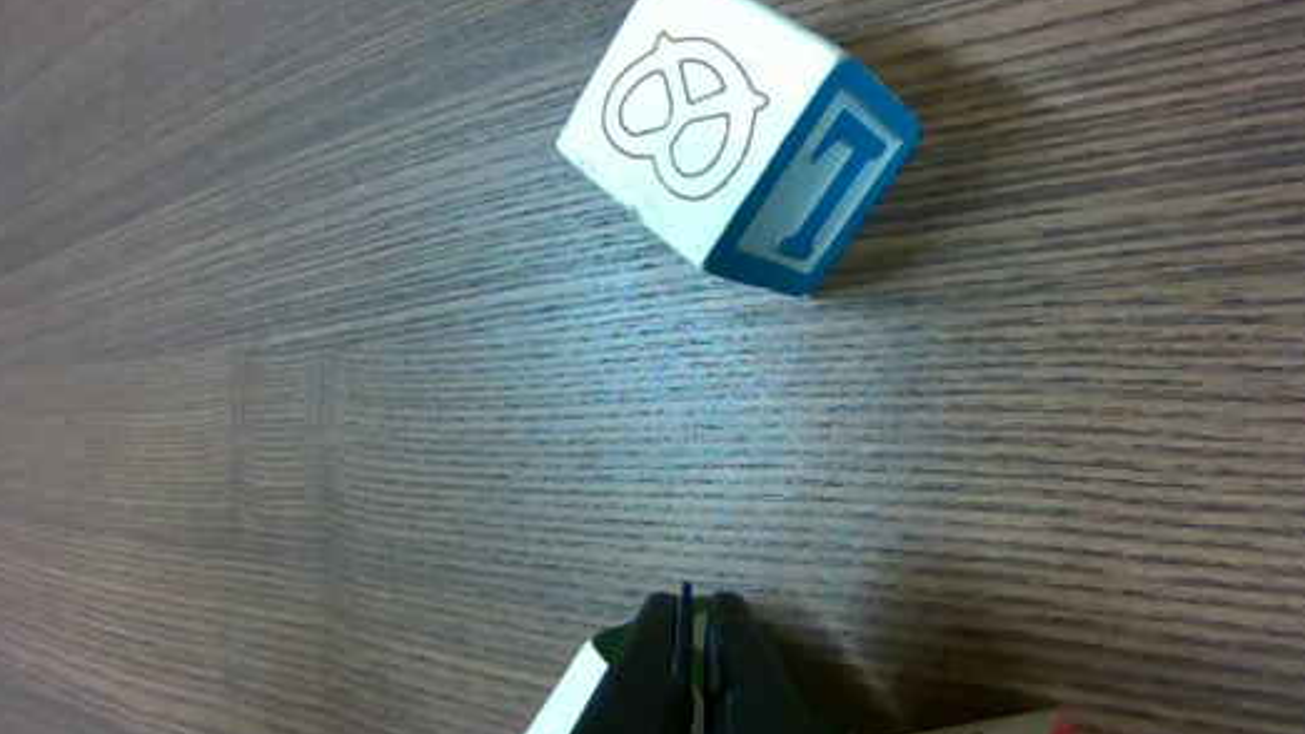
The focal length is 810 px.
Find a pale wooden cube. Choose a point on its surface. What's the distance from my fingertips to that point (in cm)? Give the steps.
Where the fingertips would meet: at (694, 630), depth ≈ 9.5 cm
Pale wooden cube: at (739, 131), depth ≈ 9.3 cm
Ahead = object depth - fingertip depth = 9.3 - 9.5 = -0.2 cm
Right of the fingertips ≈ 0.5 cm
Down from the fingertips ≈ -5.8 cm
Distance = √(ahead² + right² + down²) = √((-0.2)² + 0.5² + (-5.8)²) = 5.8 cm
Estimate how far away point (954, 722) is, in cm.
10.6
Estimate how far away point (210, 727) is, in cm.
19.7
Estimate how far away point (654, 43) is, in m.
0.101
